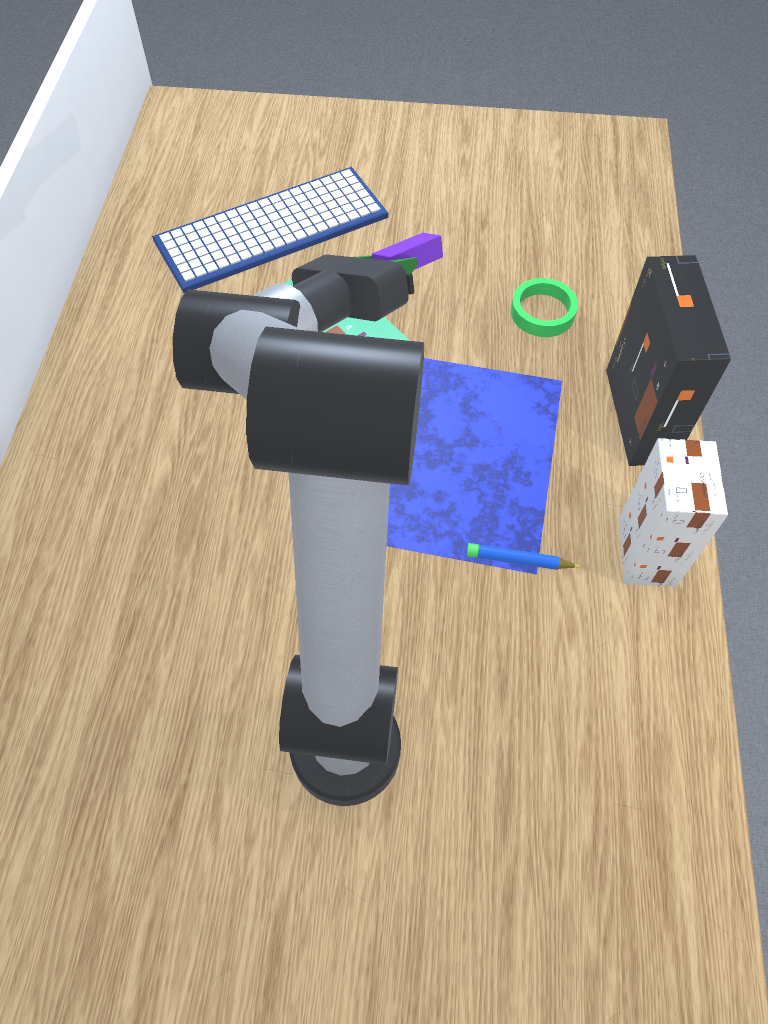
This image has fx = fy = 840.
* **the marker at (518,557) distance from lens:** 3.4 feet.
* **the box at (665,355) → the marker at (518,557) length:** 1.0 feet.
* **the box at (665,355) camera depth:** 3.2 feet.
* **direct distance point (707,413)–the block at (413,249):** 4.6 feet.
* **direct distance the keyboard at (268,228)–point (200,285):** 0.5 feet.
